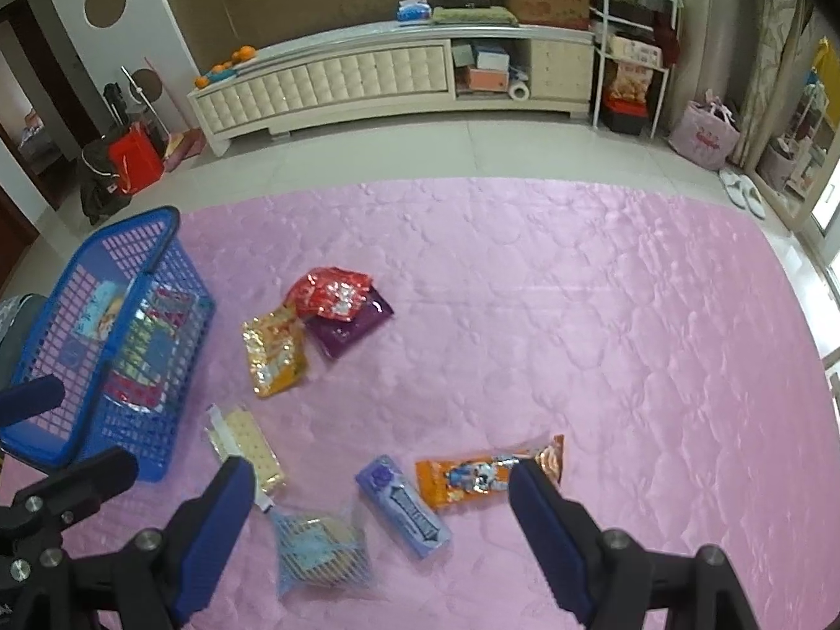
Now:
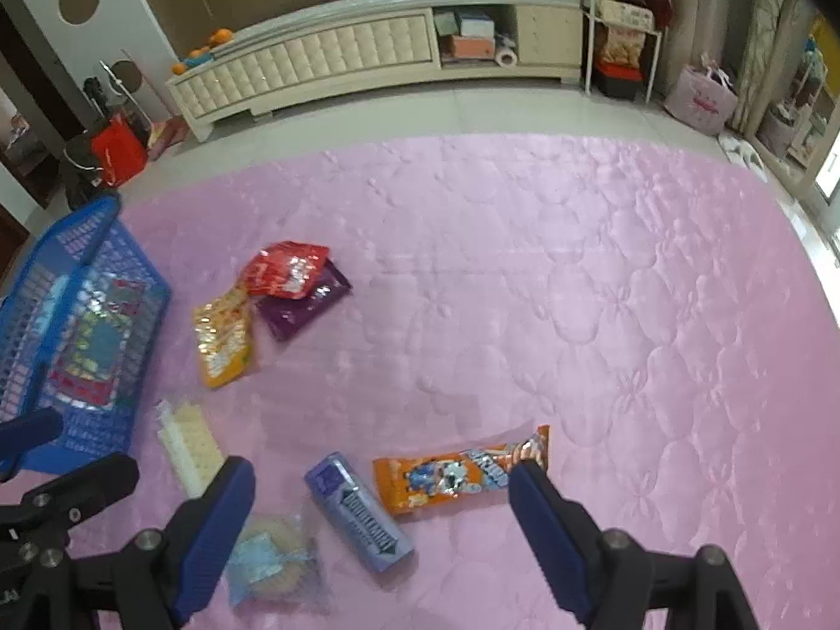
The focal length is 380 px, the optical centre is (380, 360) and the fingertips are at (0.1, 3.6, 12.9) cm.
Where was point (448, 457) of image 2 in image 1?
[481, 460]
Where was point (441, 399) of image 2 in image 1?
[473, 412]
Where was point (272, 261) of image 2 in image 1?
[319, 285]
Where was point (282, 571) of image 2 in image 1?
[335, 559]
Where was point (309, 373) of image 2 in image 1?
[356, 387]
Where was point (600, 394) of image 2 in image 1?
[605, 411]
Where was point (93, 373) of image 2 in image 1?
[148, 376]
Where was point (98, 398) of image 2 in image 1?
[151, 401]
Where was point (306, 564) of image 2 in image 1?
[356, 552]
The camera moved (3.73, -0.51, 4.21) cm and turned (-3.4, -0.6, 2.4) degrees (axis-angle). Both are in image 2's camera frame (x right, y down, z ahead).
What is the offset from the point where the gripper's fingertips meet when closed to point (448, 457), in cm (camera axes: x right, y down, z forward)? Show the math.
In image 1: (481, 460)
Lens distortion: too large to triangulate
Estimated depth ≈ 22.1 cm
Right of the camera ≈ 4.1 cm
Down from the camera ≈ 5.9 cm
From the fingertips = (right, down, depth) - fingertips = (4.1, 5.9, 22.1) - (0.1, 3.6, 12.9) = (4.0, 2.3, 9.2) cm
Would the fingertips close on that exact spot? no
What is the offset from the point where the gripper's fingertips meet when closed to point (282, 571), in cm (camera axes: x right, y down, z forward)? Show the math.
In image 1: (335, 559)
Lens distortion: too large to triangulate
Estimated depth ≈ 20.5 cm
Right of the camera ≈ -6.1 cm
Down from the camera ≈ 13.2 cm
From the fingertips = (right, down, depth) - fingertips = (-6.1, 13.2, 20.5) - (0.1, 3.6, 12.9) = (-6.2, 9.6, 7.6) cm
Would the fingertips close on that exact spot? no
